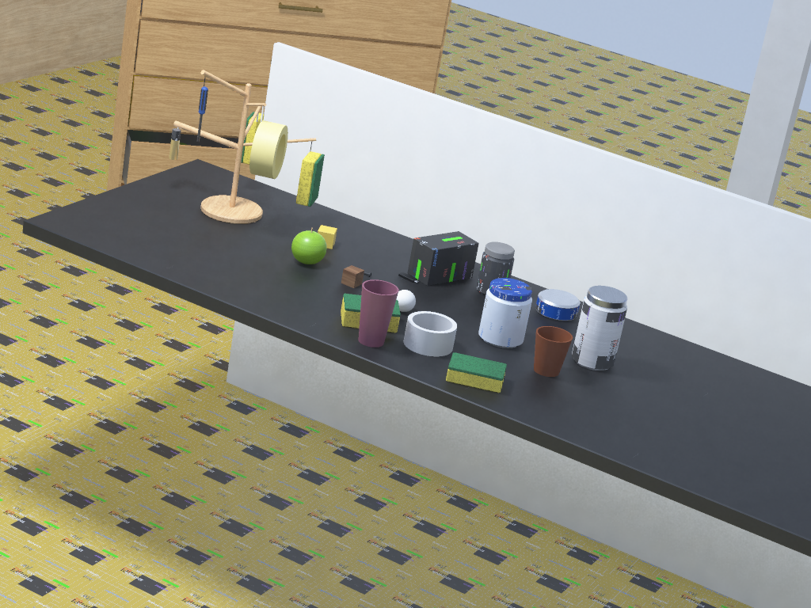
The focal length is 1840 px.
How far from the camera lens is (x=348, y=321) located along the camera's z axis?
3.44m

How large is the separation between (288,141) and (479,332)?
63.8 centimetres

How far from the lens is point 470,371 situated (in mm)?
3291

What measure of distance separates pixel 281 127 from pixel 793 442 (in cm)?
119.3

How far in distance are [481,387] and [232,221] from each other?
78.7 cm

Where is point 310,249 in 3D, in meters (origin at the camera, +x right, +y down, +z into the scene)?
(-0.188, -0.108, 3.655)

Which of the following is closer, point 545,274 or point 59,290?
point 545,274

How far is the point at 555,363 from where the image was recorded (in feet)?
11.10

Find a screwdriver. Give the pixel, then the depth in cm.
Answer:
(202, 108), 369.3 cm

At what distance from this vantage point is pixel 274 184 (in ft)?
14.42

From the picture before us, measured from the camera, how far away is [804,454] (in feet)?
10.76

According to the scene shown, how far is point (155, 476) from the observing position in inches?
163.57

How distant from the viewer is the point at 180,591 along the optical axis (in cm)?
374.9

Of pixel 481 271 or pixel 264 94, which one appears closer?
pixel 481 271

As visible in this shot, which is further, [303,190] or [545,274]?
[545,274]

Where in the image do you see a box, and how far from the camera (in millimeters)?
[443, 258], 3689 millimeters

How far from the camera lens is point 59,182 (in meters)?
5.68

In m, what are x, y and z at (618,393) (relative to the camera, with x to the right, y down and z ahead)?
(0.390, 0.165, 3.380)

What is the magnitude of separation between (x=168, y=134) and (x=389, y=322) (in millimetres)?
2238
